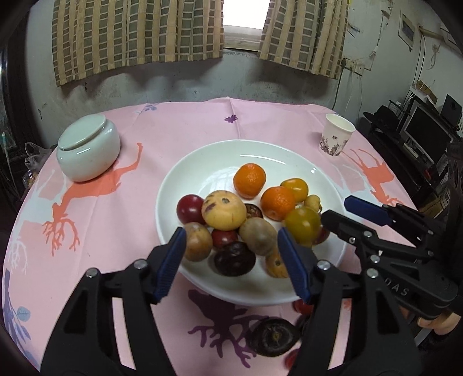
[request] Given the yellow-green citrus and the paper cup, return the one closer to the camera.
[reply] yellow-green citrus
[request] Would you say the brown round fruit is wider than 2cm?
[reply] Yes
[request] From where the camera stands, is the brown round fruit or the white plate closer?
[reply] brown round fruit
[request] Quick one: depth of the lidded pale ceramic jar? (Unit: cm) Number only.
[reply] 21.6
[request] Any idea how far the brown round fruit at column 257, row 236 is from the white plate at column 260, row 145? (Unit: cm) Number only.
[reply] 18.7
